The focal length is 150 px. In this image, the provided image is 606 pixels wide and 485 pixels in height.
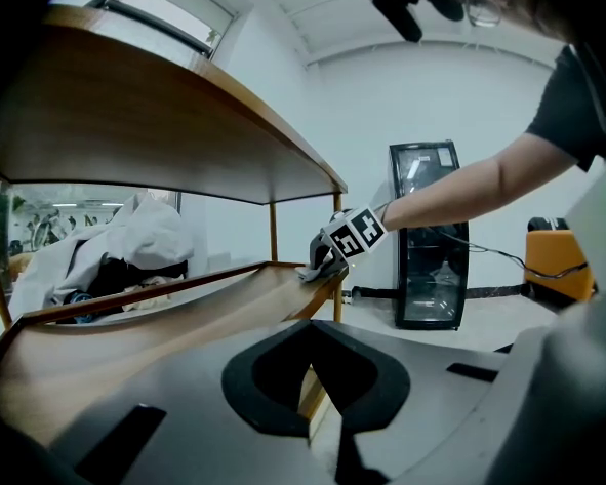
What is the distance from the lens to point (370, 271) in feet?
3.841

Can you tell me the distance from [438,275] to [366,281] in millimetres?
564

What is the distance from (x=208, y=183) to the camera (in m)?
0.258

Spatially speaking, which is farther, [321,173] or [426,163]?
[426,163]

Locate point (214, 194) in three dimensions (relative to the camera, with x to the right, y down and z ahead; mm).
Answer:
(-213, -117, 338)

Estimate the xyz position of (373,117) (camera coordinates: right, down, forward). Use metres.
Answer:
(0.600, -1.082, 1.050)

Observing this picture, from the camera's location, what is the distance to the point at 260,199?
439 mm

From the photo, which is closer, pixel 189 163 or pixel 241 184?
pixel 189 163

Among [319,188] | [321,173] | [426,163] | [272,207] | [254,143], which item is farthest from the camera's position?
[426,163]

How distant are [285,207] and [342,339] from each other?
1272mm

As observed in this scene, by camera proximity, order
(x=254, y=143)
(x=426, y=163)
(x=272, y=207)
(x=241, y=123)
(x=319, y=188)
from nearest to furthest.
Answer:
(x=241, y=123) → (x=254, y=143) → (x=319, y=188) → (x=272, y=207) → (x=426, y=163)

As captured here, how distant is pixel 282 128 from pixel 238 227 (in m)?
0.537

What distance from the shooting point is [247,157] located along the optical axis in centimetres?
18.1

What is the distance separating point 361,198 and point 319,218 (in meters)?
0.366

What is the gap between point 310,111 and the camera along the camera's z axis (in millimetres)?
1272

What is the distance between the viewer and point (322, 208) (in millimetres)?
1165

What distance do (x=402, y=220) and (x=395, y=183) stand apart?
0.638 meters

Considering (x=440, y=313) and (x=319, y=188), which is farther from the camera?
(x=440, y=313)

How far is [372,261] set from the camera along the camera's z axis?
1.159 meters

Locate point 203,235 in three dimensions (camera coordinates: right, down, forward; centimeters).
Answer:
(-34.4, -2.6, 48.4)

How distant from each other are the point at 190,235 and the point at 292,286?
14.06 inches

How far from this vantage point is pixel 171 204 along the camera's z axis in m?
0.564

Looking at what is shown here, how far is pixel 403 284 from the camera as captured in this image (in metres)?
0.705
